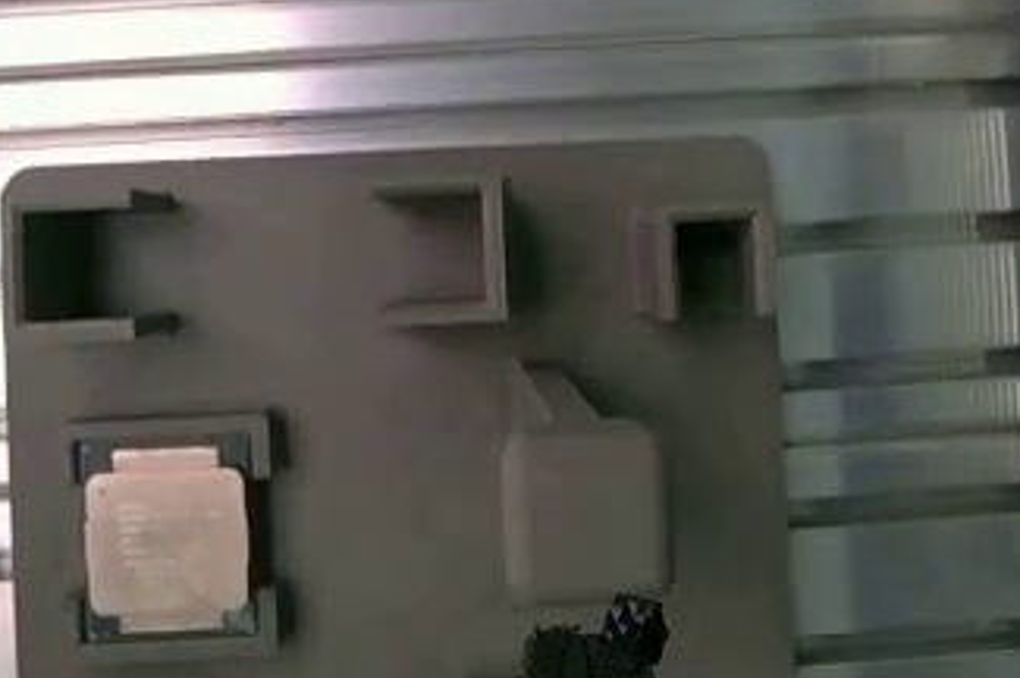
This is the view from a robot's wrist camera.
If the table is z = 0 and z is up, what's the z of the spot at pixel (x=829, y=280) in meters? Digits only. 0.000
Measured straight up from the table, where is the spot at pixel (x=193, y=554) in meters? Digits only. 0.023
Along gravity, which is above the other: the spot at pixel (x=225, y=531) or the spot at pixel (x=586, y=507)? spot at pixel (x=586, y=507)
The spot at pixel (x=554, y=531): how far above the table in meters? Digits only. 0.147
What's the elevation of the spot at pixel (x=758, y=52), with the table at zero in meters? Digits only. 0.000
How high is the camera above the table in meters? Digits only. 0.361
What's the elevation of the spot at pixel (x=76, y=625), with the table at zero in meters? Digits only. 0.020
